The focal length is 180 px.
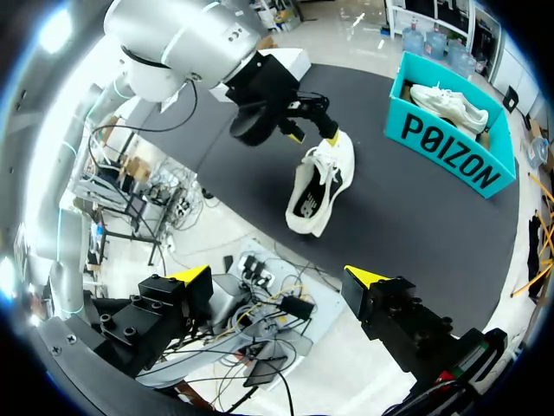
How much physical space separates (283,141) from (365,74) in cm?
44.0

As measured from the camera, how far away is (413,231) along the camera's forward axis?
0.36 m

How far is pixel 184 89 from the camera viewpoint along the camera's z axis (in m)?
1.04

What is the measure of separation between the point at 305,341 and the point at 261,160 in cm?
102.2

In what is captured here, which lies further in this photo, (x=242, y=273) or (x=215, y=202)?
(x=215, y=202)

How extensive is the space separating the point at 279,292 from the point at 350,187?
2.903 feet

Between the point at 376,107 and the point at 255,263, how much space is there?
3.546ft

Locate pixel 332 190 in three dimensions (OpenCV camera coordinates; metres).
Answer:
(0.125, -0.033, 0.408)

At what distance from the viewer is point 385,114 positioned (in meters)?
0.45

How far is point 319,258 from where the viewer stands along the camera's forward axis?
0.43 meters

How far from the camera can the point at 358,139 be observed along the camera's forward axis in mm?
471

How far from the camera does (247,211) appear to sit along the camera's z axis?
0.55 meters

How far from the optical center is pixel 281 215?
0.50m

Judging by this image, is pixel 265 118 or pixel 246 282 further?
pixel 246 282

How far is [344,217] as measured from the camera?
437mm

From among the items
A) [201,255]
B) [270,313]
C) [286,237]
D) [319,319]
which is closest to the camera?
[286,237]

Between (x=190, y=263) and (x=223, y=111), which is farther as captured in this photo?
(x=190, y=263)

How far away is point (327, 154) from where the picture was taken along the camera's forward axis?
411mm

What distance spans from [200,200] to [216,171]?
46.36 inches

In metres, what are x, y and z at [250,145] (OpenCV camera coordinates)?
(-0.036, -0.075, 0.223)

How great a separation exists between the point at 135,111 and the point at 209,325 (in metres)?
2.58

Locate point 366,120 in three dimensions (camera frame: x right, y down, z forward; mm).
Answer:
(270, -257, 475)

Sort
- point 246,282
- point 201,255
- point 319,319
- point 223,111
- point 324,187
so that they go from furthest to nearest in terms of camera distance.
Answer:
point 201,255
point 246,282
point 319,319
point 223,111
point 324,187
